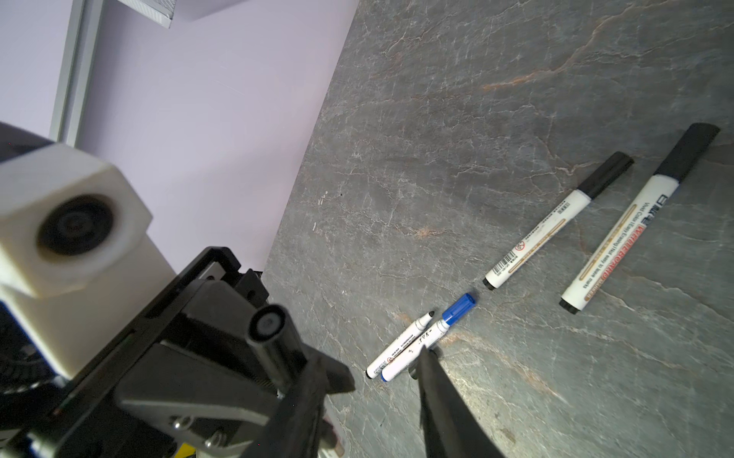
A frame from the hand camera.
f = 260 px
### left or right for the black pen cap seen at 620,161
right

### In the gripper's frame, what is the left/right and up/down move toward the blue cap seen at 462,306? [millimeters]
91 mm right, then 94 mm down

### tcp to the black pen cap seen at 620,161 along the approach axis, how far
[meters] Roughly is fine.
roughly 0.12 m

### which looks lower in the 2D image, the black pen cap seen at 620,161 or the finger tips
the finger tips

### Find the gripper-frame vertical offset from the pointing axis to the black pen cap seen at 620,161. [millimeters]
40 mm up

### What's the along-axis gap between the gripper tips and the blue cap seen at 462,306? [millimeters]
roughly 125 mm

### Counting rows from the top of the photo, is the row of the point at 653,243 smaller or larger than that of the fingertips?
smaller

